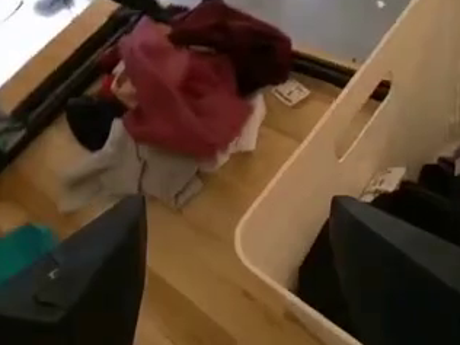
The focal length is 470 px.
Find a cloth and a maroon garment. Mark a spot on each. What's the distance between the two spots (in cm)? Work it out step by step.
Cloth: pixel (131, 168), depth ≈ 60.6 cm
Maroon garment: pixel (219, 28), depth ≈ 61.6 cm
Gap in the image plane ≈ 21.3 cm
Depth gap = 61.6 - 60.6 = 1.0 cm
Distance = √(gap in the image plane² + depth gap²) = √(21.3² + 1.0²) = 21.3 cm
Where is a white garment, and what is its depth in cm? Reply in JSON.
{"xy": [245, 141], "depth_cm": 58.7}
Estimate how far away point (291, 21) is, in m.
2.01
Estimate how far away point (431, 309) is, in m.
0.07
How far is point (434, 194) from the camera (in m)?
0.33
